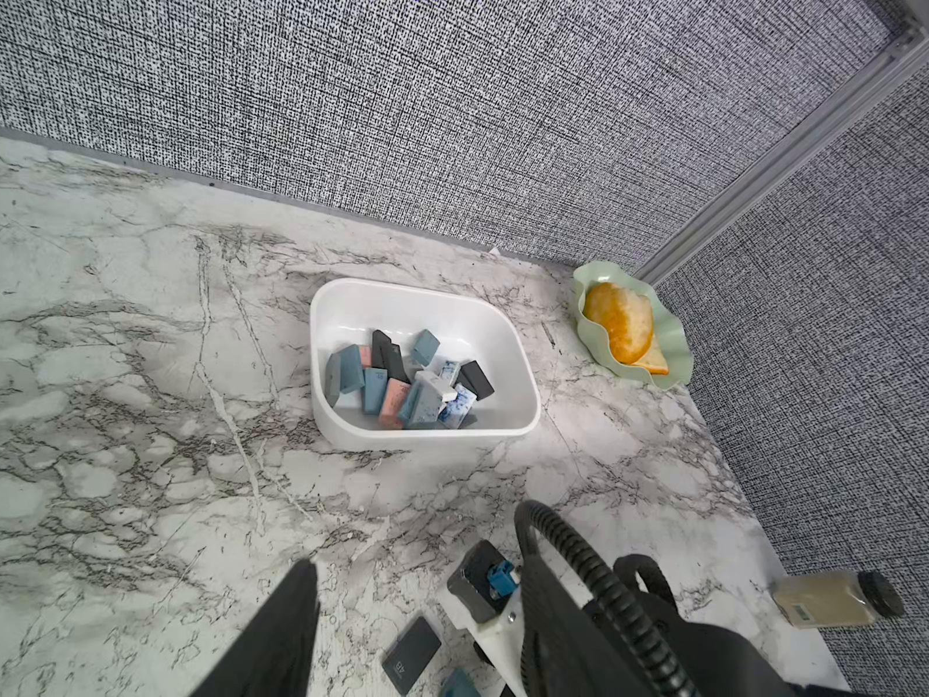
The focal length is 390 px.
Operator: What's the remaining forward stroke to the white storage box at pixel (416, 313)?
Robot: 35.8 cm
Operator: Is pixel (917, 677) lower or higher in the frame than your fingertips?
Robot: lower
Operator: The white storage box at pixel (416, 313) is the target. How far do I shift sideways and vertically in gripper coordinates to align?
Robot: 0.4 cm right; 7.5 cm down
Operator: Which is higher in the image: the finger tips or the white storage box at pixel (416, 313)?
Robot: the white storage box at pixel (416, 313)
